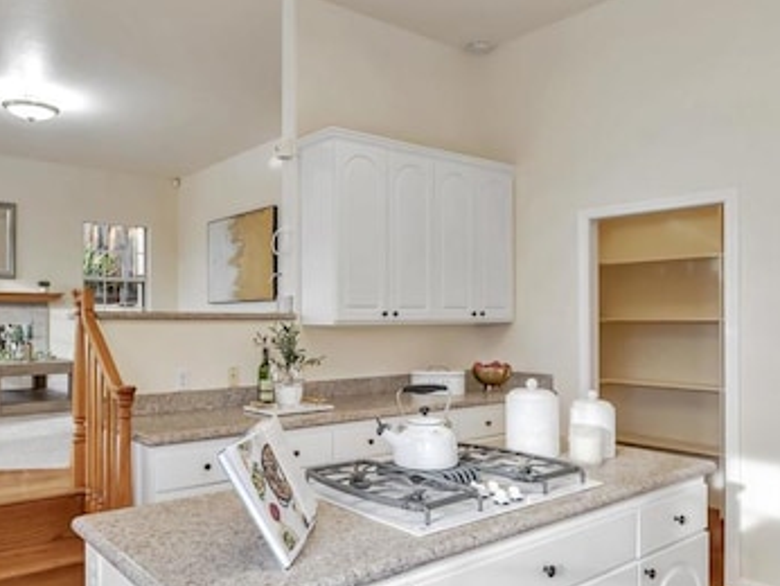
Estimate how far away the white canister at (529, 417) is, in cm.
206.4
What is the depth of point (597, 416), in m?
2.09
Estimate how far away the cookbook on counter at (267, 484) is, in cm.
132.7
